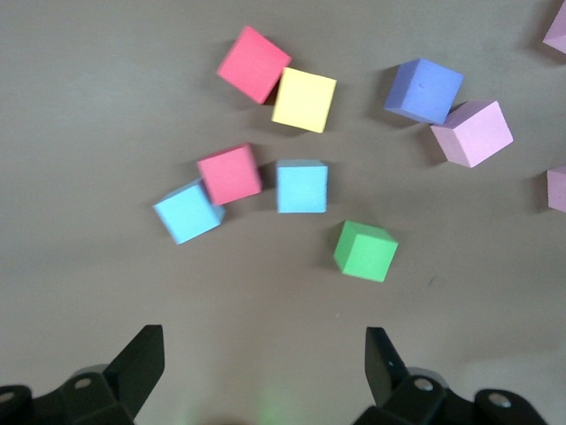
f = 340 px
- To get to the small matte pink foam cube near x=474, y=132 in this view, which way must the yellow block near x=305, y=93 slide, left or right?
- right
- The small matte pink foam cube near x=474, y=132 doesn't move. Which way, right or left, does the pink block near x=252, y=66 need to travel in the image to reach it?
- right
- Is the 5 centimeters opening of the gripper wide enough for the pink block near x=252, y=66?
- no
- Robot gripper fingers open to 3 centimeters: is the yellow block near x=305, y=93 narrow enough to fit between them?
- no
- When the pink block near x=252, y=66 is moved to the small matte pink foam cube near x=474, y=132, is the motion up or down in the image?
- down
